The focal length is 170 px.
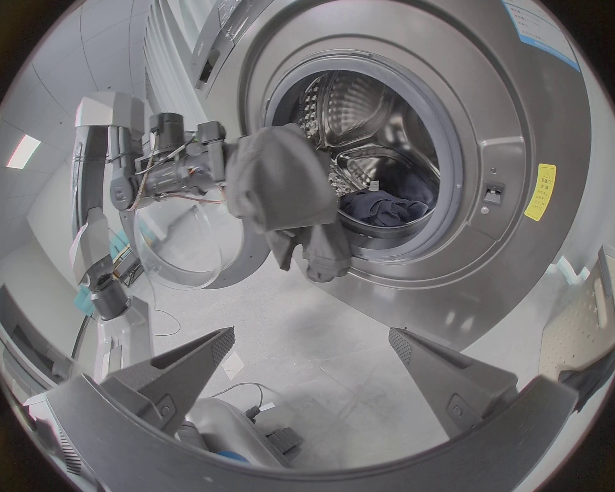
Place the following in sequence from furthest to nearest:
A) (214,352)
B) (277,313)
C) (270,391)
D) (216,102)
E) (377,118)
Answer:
(277,313) → (270,391) → (377,118) → (216,102) → (214,352)

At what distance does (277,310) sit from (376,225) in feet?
1.728

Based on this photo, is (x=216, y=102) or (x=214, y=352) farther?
(x=216, y=102)

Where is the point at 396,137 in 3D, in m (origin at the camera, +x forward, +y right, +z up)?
(0.352, 0.228, 0.278)

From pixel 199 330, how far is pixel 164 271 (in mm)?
497

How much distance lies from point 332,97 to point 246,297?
0.883 m

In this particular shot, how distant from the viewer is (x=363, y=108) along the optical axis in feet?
1.171

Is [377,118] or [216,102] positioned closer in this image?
[216,102]

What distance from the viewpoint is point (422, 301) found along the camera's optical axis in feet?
0.892

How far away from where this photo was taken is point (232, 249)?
425mm

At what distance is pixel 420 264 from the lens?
0.749 ft

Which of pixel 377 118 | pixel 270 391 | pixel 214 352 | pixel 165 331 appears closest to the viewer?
pixel 214 352

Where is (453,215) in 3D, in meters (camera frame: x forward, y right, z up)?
(0.146, 0.160, 0.032)

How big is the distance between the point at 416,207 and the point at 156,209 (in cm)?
69.3

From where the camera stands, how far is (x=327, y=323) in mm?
550

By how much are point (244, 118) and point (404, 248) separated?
37.4 cm

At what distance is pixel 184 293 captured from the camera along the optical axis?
98.9cm

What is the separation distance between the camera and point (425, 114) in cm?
10.3

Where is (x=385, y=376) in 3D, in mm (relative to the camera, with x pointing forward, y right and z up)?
(362, 216, -367)

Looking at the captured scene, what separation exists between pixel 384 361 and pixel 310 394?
238 millimetres

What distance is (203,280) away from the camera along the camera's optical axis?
390 millimetres

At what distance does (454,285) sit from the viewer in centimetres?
19.4

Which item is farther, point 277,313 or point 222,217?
point 277,313
